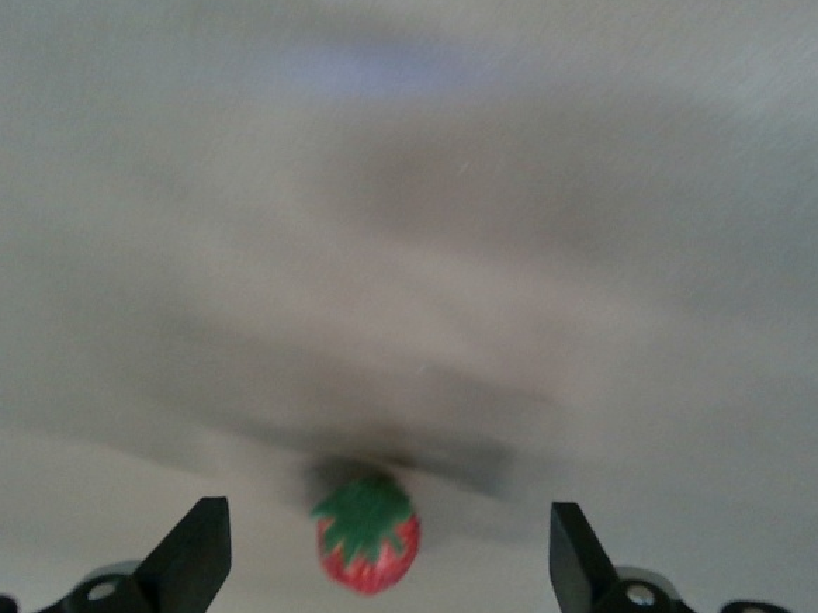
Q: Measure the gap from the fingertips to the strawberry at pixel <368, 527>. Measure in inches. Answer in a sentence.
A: The separation between the fingertips and the strawberry at pixel <368, 527> measures 0.5 in.
